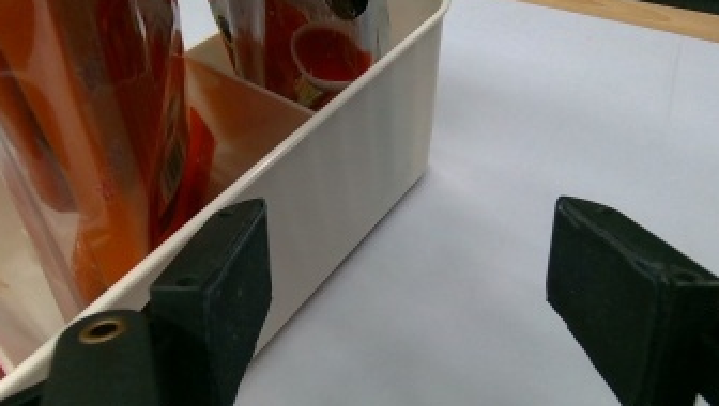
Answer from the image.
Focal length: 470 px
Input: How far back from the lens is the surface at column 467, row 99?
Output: approx. 28.2 cm
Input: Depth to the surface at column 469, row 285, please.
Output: approx. 20.1 cm
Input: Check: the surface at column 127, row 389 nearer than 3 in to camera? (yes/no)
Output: yes
